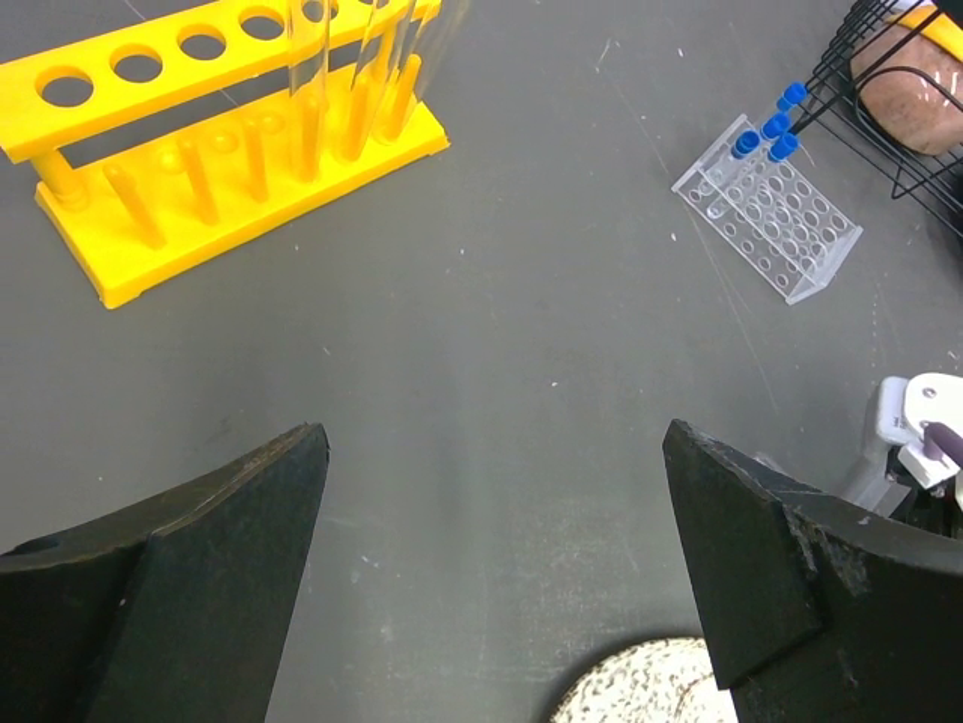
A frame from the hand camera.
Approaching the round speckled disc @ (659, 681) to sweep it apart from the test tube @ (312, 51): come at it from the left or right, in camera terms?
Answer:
left
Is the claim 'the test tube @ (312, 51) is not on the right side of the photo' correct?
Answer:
yes
